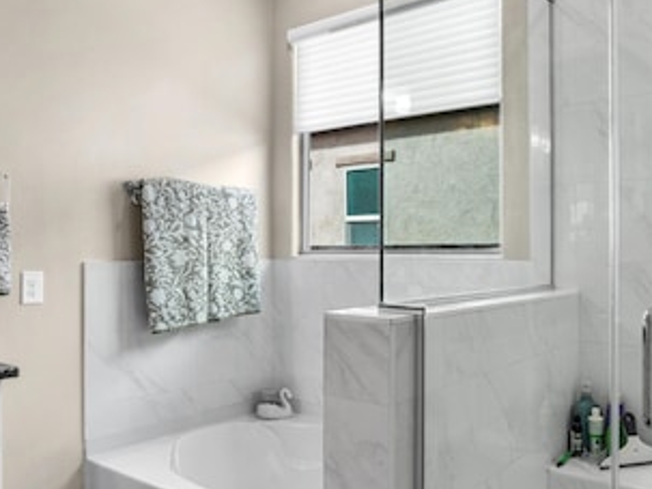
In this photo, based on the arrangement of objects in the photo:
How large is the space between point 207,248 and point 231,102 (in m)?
0.76

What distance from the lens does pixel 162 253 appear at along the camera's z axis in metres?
2.67

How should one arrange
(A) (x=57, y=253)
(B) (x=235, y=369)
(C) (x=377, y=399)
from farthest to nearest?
1. (B) (x=235, y=369)
2. (A) (x=57, y=253)
3. (C) (x=377, y=399)

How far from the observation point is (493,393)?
1.49m

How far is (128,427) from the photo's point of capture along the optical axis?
105 inches

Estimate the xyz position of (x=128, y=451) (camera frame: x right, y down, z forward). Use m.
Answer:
(-0.78, 0.82, 2.60)

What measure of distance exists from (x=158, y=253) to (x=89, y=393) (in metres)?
0.60

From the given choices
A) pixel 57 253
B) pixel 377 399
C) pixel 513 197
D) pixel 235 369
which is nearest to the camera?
pixel 377 399

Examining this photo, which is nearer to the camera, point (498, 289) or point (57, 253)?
point (498, 289)

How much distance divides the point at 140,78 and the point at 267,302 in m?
1.20

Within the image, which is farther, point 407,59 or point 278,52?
point 278,52

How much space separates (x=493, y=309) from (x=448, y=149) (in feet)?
1.37

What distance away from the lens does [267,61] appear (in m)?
3.34

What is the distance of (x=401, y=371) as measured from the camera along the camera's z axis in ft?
4.46

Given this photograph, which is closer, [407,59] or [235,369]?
[407,59]

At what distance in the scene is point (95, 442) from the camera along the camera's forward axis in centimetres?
257

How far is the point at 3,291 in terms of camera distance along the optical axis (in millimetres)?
2247

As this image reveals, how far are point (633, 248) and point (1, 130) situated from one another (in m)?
2.11

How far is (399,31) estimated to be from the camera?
164 centimetres

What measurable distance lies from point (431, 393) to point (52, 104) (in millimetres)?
1876

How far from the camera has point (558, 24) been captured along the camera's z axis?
5.27 ft

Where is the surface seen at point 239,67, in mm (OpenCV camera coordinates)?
(-407, -855, 3193)

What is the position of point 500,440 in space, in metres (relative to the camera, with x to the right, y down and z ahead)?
(0.41, 0.46, 1.47)
